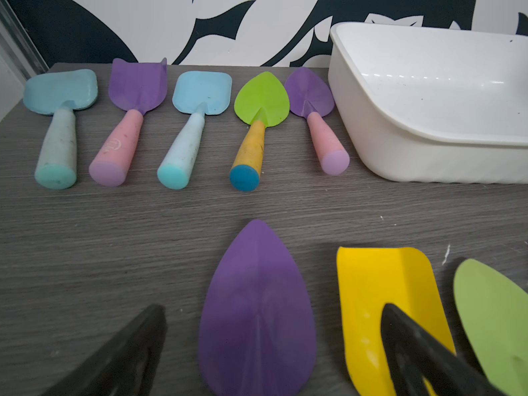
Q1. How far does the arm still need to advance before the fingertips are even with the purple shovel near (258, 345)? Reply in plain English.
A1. 1.7cm more.

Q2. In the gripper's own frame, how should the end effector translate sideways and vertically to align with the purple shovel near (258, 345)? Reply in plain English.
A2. You'd move 0.6cm to the left and 4.8cm down.

